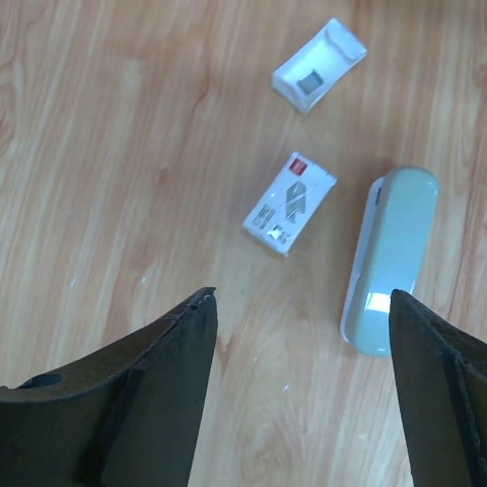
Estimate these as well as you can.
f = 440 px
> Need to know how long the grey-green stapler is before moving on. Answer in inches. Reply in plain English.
Probably 4.0 inches.
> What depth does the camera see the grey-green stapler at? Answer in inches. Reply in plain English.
Maybe 9.1 inches.
